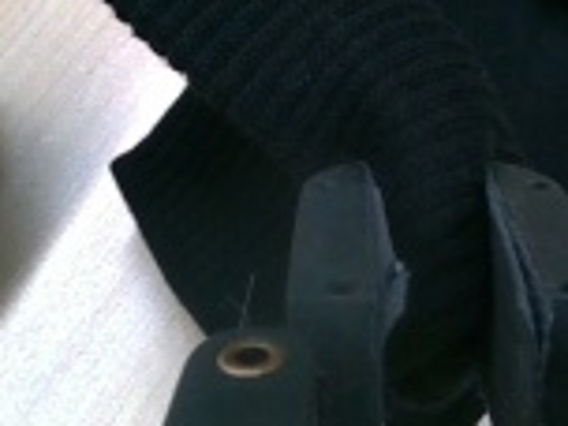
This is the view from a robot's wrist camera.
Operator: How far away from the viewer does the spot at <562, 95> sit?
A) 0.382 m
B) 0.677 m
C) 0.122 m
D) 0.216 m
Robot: D
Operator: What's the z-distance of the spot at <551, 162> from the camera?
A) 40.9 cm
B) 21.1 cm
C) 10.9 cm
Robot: B
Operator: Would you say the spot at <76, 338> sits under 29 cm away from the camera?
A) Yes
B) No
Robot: A
